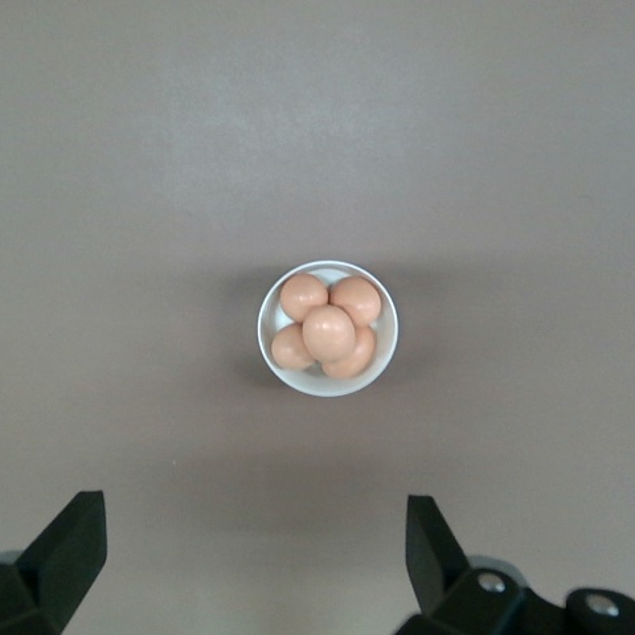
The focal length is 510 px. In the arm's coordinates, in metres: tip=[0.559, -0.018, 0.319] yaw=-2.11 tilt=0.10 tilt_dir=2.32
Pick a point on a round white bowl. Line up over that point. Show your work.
Round white bowl: at (263, 331)
Where the gripper would land: (287, 318)
Gap right in the picture: about -0.021 m
Gap up in the picture: about -0.013 m
Picture right, in the arm's axes = (cos(yaw), sin(yaw)) = (cos(-2.11), sin(-2.11)) = (-0.513, -0.858)
Picture up, in the arm's axes = (-sin(yaw), cos(yaw)) = (0.858, -0.513)
Move = gap right * picture right + gap up * picture up = -0.021 * (-0.513, -0.858) + (-0.013) * (0.858, -0.513) = (0.000, 0.025) m
Target = tip + move = (0.559, -0.018) + (0.000, 0.025) = (0.559, 0.007) m
Distance to move = sqrt(0.000^2 + 0.025^2) = 0.025 m
Already lined up (within 0.02 m)? 0.025 >= 0.02, so no
